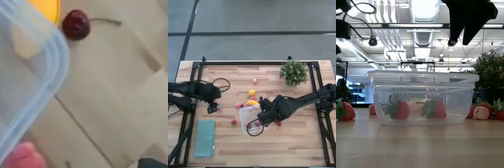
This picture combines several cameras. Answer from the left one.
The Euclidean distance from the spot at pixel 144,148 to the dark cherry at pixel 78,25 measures 113 mm.
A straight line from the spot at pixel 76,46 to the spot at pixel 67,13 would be 28 mm long.
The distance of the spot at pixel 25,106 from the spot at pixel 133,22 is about 116 mm.
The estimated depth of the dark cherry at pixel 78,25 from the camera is 266 mm.
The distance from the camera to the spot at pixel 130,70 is 293 mm.
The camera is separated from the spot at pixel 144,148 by 287 mm.
